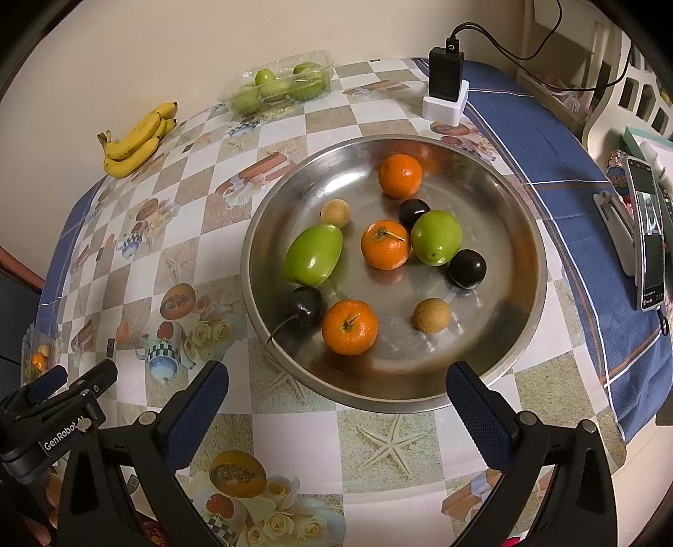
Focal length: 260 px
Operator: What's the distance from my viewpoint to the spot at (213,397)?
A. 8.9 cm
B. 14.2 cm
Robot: A. 8.9 cm
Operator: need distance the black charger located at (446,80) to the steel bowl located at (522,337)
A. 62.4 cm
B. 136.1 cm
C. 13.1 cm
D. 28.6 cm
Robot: D. 28.6 cm
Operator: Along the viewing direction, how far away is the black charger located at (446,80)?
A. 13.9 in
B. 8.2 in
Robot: B. 8.2 in
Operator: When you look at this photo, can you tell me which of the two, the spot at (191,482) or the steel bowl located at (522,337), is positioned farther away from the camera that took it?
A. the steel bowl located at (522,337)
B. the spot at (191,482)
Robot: B. the spot at (191,482)
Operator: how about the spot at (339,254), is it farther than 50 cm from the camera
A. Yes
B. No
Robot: B. No
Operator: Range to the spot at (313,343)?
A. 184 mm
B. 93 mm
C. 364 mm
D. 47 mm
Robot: A. 184 mm
